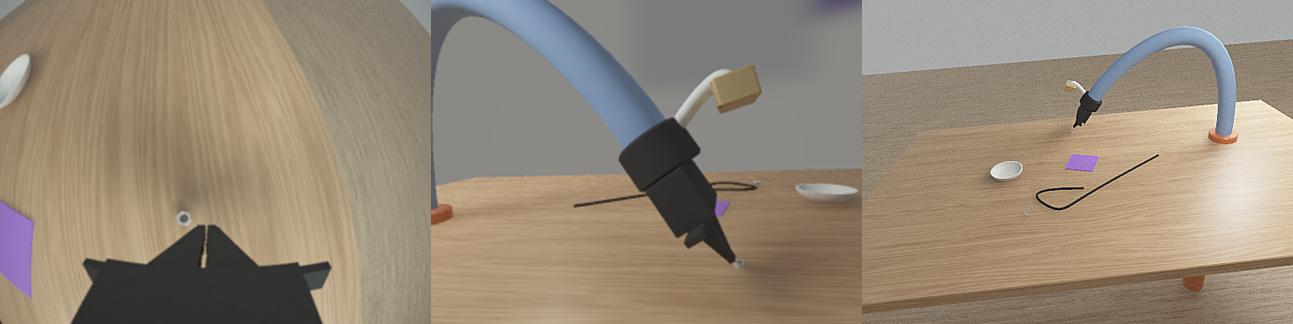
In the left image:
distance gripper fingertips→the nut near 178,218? It measures 2.4 centimetres.
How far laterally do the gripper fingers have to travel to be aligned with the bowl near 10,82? 32.3 centimetres to the left or so.
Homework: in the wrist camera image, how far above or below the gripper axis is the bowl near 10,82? 14.6 centimetres up.
